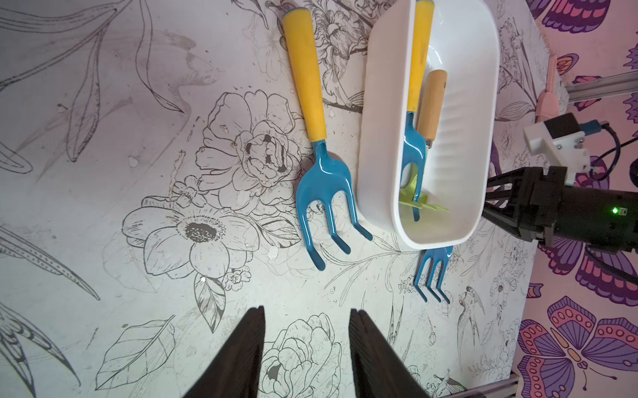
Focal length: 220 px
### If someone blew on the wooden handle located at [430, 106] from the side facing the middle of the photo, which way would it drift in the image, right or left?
right

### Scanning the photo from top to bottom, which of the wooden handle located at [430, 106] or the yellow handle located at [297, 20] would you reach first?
the yellow handle

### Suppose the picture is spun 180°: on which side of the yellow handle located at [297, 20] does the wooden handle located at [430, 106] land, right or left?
left

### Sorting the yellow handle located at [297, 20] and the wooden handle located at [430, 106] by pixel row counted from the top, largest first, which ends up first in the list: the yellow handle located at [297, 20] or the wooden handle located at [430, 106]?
the wooden handle

